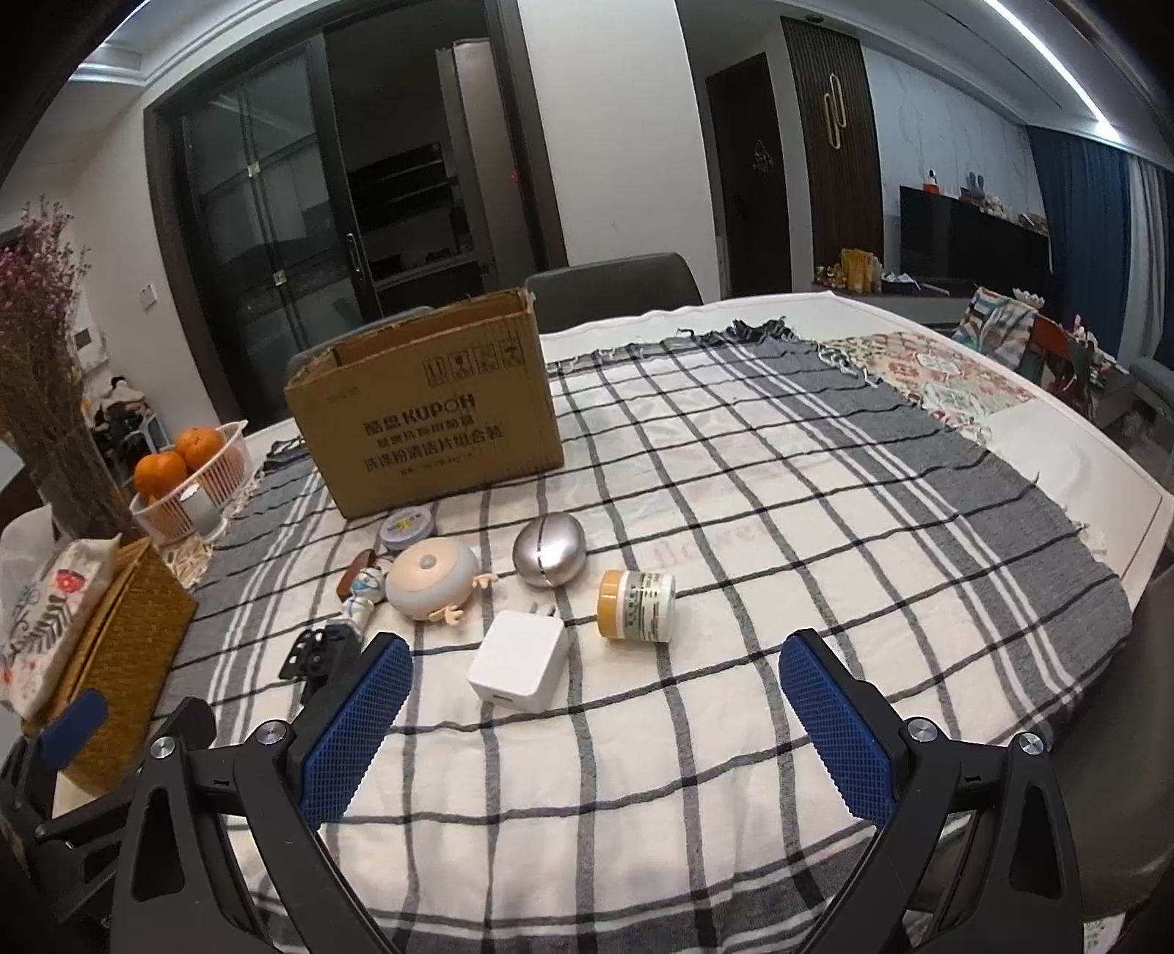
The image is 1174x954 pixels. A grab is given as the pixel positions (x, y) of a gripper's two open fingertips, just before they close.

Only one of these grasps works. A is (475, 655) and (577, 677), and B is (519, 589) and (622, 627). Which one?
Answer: A

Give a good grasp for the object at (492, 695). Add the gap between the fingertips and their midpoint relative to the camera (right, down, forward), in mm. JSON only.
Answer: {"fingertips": [[487, 623], [588, 675]], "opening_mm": 79, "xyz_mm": [-36, 85, 259]}

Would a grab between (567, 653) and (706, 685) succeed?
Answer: No

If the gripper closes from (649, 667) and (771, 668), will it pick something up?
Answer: No

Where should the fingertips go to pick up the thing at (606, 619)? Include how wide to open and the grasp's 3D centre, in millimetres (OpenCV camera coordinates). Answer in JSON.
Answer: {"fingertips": [[577, 611], [707, 632]], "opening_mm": 80, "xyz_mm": [27, 68, 258]}

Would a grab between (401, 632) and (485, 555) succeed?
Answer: Yes

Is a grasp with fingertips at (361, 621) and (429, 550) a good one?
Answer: No

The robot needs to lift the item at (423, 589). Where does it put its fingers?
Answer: [[386, 621], [492, 561]]

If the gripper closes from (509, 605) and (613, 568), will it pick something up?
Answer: No

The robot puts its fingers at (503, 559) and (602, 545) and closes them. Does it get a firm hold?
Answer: Yes

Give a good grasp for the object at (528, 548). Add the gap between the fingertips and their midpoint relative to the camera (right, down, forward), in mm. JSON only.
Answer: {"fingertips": [[503, 573], [602, 543]], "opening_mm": 73, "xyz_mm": [-29, 37, 316]}

